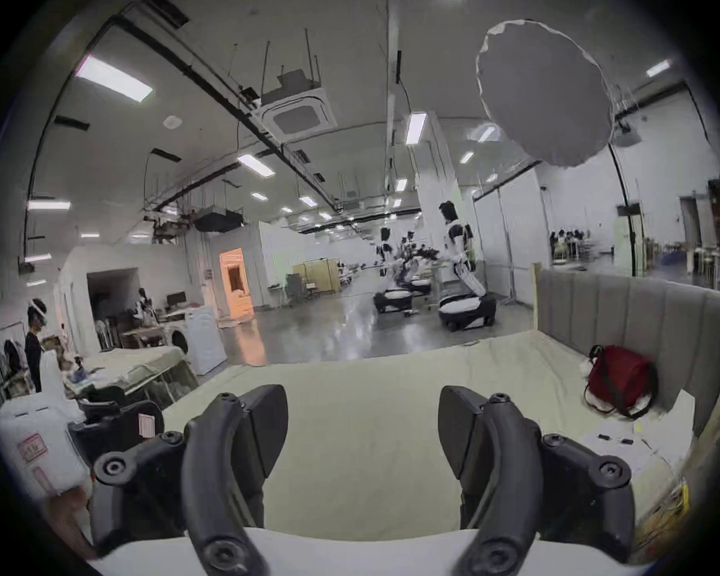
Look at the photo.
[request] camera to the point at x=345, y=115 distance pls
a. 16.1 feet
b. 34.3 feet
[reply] a
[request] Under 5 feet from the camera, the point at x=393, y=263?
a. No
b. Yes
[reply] a
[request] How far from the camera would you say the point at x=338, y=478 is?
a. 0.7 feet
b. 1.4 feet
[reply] b
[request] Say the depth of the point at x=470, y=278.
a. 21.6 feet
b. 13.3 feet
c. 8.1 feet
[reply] c
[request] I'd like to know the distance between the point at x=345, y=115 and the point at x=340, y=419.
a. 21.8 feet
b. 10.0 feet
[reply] a
